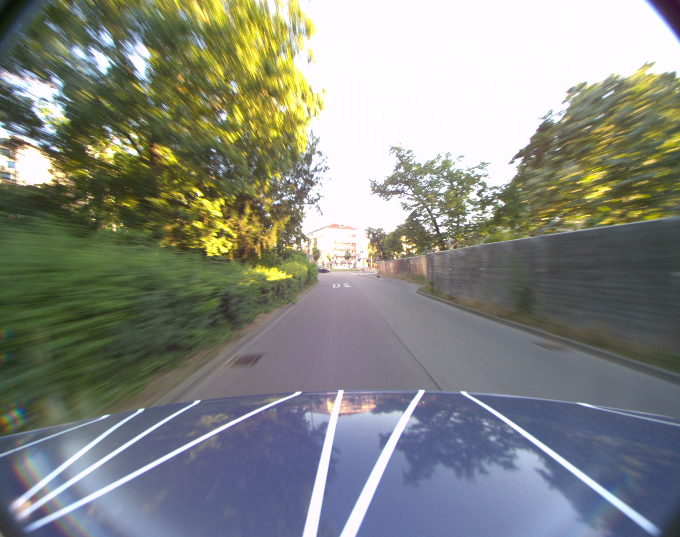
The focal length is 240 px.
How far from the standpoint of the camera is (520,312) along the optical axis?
20.5 ft

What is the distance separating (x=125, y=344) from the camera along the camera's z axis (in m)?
2.77

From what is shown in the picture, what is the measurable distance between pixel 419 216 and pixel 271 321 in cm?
1563

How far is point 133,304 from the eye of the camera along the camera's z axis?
2875 mm

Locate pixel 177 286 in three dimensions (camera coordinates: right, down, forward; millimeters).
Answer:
(-2137, 199, 3107)

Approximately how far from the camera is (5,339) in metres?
1.81

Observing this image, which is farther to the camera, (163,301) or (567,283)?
(567,283)

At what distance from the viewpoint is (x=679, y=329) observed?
341cm

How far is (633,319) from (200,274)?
8276 mm

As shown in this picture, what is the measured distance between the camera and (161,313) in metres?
3.27

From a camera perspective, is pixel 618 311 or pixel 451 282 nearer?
pixel 618 311

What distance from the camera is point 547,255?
5.57 metres

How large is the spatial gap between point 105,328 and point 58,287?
21.1 inches

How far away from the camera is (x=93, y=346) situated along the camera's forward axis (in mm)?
2453

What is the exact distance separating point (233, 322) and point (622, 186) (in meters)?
9.53

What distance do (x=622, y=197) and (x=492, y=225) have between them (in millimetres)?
13556

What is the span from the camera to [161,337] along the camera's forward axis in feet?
11.0

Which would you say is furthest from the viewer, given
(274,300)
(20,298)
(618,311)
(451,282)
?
(451,282)

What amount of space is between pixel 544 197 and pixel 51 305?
9.71 metres

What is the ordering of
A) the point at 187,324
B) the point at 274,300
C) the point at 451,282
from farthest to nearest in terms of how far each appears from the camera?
the point at 451,282 > the point at 274,300 > the point at 187,324

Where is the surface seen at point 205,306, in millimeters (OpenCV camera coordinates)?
(-2585, 666, 4554)

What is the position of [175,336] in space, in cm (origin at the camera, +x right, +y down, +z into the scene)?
(-263, 103, 377)

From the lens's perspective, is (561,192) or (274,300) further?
(274,300)
